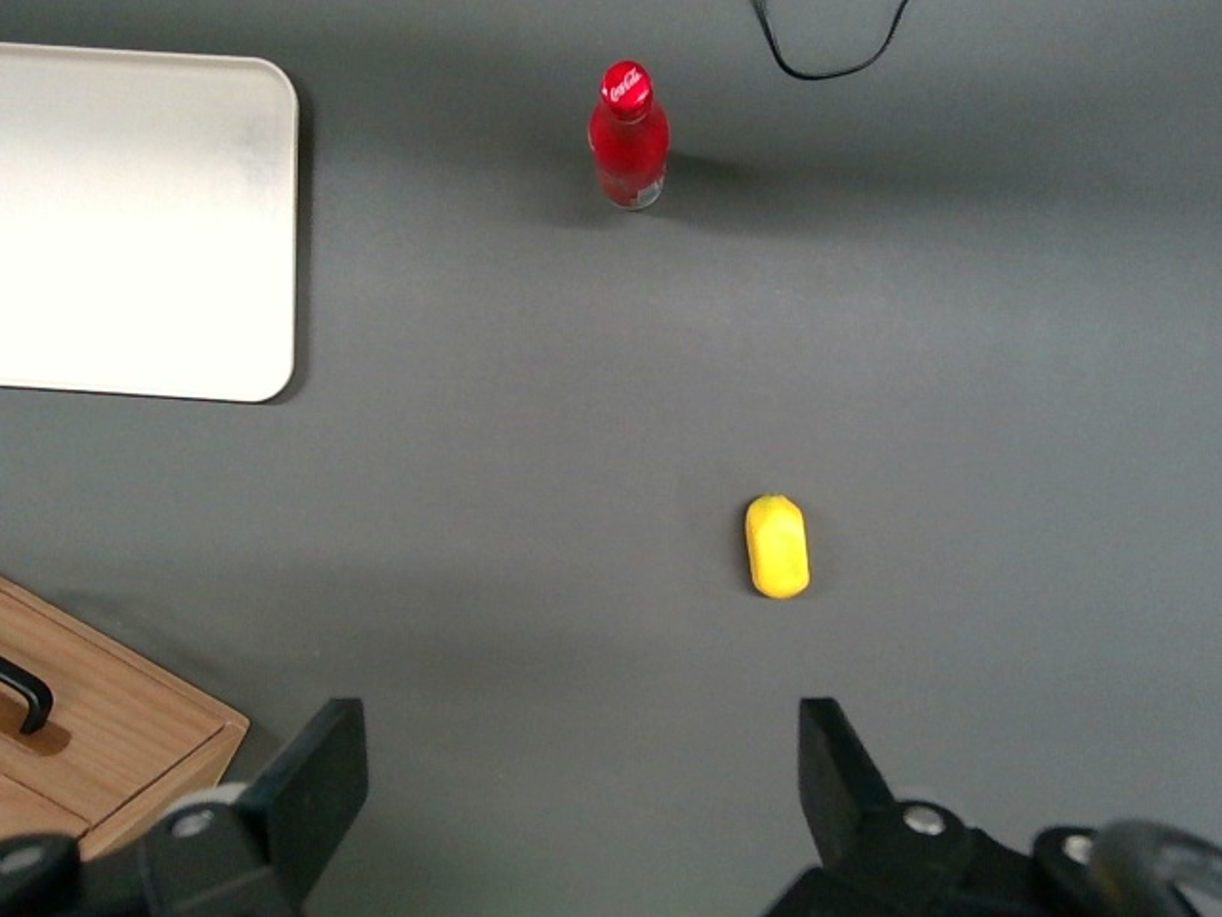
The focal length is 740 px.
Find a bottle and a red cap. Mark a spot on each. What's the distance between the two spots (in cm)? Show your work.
Bottle: at (631, 132), depth: about 42.5 cm
Red cap: at (625, 85), depth: about 39.3 cm
Gap across the image: about 1.2 cm
Depth gap = 42.5 - 39.3 = 3.2 cm
Straight-line distance = sqrt(gap across the image^2 + depth gap^2) = sqrt(1.2^2 + 3.2^2) = 3.4 cm
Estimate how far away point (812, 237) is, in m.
0.577
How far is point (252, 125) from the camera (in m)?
0.579
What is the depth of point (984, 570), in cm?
60.0
